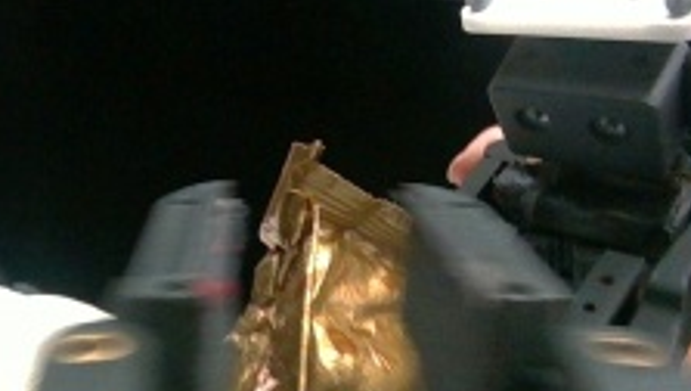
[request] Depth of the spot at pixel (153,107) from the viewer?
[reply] Looking through the camera, the spot at pixel (153,107) is about 111.5 cm away.
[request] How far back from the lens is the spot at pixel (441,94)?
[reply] Looking through the camera, the spot at pixel (441,94) is about 99.7 cm away.
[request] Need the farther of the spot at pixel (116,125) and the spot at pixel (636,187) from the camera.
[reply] For the spot at pixel (116,125) versus the spot at pixel (636,187), the deeper object is the spot at pixel (116,125).
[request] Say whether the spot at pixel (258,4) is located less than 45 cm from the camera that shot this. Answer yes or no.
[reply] no
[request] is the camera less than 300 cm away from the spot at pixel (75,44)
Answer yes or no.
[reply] yes
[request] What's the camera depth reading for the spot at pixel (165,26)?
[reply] Seen from the camera, the spot at pixel (165,26) lies at a depth of 109.3 cm.
